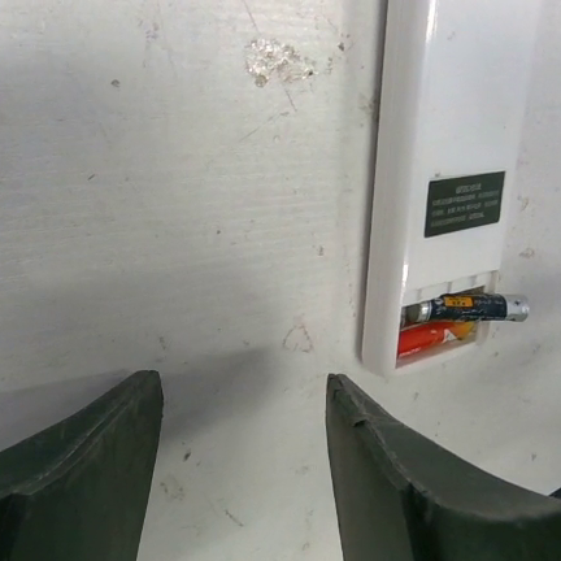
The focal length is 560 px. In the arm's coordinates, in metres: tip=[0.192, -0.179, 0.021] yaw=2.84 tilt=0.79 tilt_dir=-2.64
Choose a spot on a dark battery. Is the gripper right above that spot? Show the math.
Dark battery: at (452, 305)
Where the gripper would land: (211, 361)
Error right in the picture ≈ 0.083 m
Error up in the picture ≈ 0.006 m
Picture right, in the arm's axes = (cos(yaw), sin(yaw)) = (cos(2.84), sin(2.84)) = (-0.955, 0.297)
Picture up, in the arm's axes = (-sin(yaw), cos(yaw)) = (-0.297, -0.955)
Move = error right * picture right + error up * picture up = 0.083 * (-0.955, 0.297) + 0.006 * (-0.297, -0.955) = (-0.081, 0.019) m
Goal = tip + move = (0.192, -0.179) + (-0.081, 0.019) = (0.111, -0.160) m
Distance to move = sqrt((-0.081)^2 + 0.019^2) = 0.083 m
Lined up (within 0.02 m)? 0.083 >= 0.02, so no
